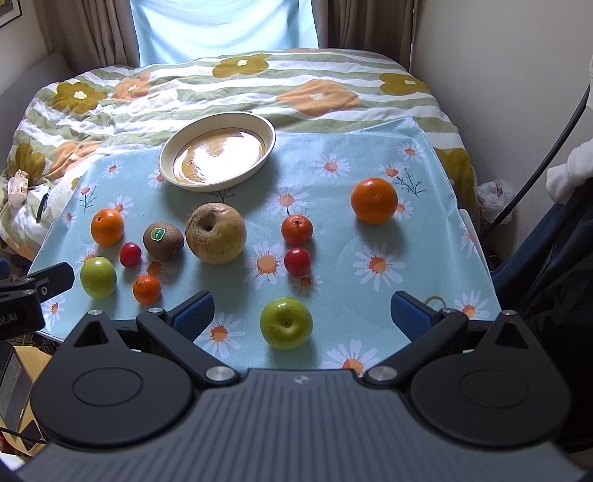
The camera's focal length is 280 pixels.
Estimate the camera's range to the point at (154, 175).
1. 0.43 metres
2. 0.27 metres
1

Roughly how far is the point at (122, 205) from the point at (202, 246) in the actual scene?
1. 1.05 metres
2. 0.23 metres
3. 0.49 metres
2

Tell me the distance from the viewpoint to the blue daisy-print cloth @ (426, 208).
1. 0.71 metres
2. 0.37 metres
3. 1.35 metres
2

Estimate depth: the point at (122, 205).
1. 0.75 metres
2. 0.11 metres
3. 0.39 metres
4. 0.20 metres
3

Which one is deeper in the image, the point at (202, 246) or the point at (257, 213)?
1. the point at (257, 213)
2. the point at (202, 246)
1

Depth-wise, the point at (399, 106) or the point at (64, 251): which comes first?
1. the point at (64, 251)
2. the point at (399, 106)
1

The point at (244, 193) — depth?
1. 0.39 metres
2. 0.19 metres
1

